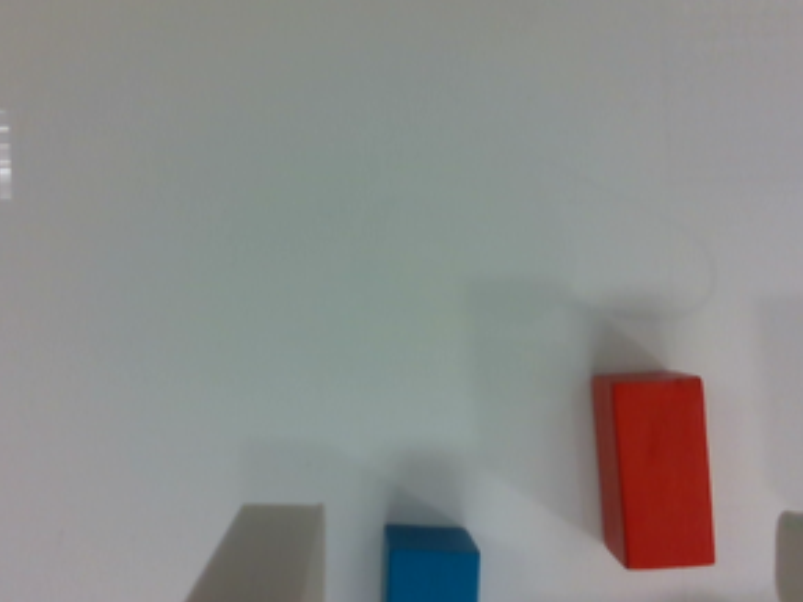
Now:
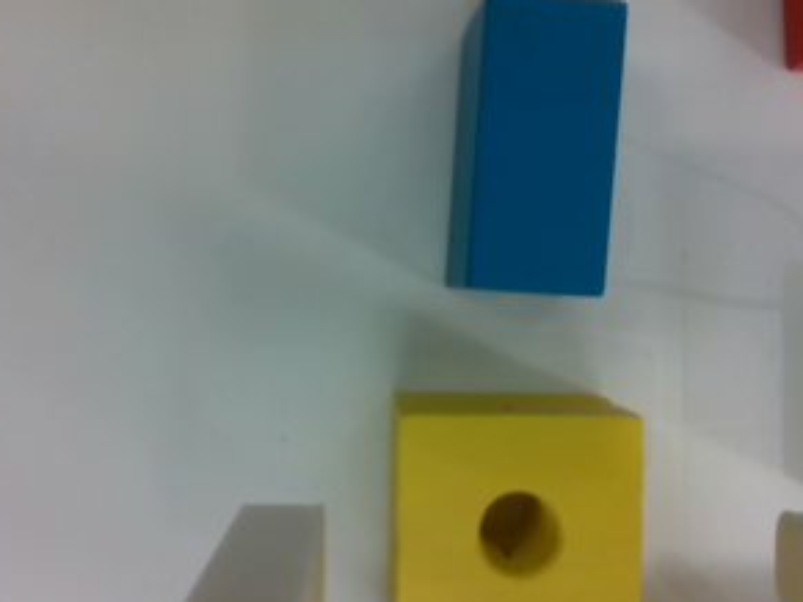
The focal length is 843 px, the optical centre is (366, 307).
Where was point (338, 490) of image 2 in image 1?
out of view
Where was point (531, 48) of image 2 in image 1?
[418, 580]
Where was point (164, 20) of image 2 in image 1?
[186, 522]
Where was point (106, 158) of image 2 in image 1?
out of view
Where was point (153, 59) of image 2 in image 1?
[179, 548]
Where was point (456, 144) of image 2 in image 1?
[381, 601]
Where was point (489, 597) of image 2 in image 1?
out of view
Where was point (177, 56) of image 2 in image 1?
[195, 545]
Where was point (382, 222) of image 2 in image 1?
out of view
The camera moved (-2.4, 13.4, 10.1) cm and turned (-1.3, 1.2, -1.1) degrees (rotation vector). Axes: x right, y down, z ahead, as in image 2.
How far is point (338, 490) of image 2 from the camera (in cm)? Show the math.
In image 1: out of view, so can't triangulate
Depth ≈ 20.2 cm
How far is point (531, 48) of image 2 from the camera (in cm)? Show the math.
In image 1: (418, 580)
Lens distortion: small
With the camera's turn undone = (418, 580) rotated by (1.3, -1.2, 1.1) degrees = (395, 560)
Shift in y = 560 − 48 = 512 px
Pixels from centre = 560 − 307 = 253 px
Depth = (focal length × move down − pixels from centre × move ahead) / shift = (843 × 13.4 − 253 × 10.1) / 512 = (11296.2 − 2555.3) / 512 = 8740.9 / 512 = 17.1 cm
